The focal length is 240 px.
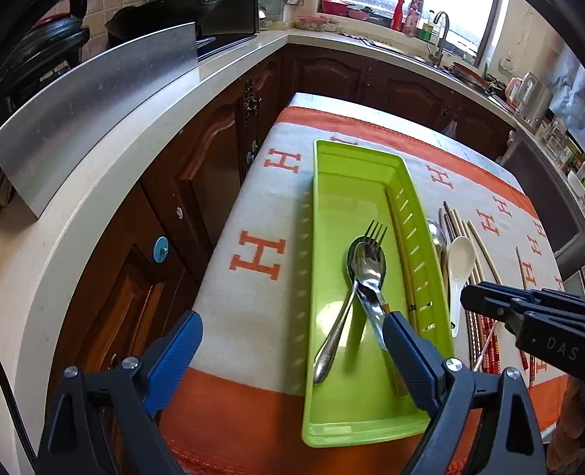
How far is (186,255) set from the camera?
1.247 feet

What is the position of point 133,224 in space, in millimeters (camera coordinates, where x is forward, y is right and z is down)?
(223, -177, -17)

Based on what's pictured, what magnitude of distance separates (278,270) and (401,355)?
0.489 feet

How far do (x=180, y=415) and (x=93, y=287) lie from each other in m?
0.143

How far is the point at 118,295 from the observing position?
21.4 cm

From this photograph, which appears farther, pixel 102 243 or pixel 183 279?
pixel 183 279

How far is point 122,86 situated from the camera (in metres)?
0.174

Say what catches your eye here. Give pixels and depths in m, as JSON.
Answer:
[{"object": "green tray", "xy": [321, 432], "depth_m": 0.125}]

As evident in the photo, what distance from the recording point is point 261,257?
0.737ft

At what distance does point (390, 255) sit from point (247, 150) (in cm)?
50.3

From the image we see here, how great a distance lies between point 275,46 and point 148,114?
540 mm

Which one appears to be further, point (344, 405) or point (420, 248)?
point (420, 248)

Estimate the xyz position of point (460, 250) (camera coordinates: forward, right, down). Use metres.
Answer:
(0.233, 0.200, 0.013)

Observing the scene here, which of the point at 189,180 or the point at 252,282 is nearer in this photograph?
the point at 252,282

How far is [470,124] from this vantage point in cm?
75.2

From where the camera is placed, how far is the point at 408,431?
0.352 ft

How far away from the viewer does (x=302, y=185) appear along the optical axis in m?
0.287

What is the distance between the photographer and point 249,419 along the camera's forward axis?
140mm
